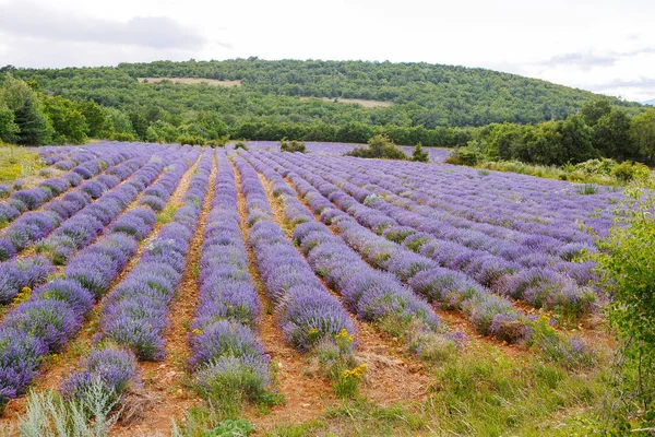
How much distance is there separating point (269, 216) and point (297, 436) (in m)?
8.50

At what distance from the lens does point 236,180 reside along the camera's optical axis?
21.0 m

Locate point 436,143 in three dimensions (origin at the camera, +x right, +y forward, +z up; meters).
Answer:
(14.99, 58.00, 10.32)

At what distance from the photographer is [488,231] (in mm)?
9297

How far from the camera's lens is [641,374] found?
7.79ft

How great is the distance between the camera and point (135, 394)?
341cm

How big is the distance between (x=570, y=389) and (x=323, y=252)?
4976 mm

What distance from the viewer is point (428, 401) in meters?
3.35

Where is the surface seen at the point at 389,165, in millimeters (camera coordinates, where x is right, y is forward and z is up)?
(4113, 28031, 3530)

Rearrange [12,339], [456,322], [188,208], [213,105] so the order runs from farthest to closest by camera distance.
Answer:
[213,105]
[188,208]
[456,322]
[12,339]

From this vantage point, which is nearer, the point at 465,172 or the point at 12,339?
the point at 12,339

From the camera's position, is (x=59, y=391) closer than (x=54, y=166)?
Yes

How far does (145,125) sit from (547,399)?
64549 millimetres

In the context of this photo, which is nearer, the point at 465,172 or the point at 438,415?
the point at 438,415

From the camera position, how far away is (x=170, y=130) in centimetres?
5994

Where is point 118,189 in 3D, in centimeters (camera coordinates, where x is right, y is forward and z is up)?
(-659, 1326, 91)

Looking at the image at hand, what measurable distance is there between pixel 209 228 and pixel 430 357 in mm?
6587

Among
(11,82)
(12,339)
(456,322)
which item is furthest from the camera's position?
(11,82)

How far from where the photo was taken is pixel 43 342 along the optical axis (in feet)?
13.5

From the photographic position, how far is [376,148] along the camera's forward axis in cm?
4056

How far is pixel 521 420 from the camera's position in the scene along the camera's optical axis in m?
2.88

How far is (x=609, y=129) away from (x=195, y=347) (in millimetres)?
44010

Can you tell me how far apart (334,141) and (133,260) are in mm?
52921
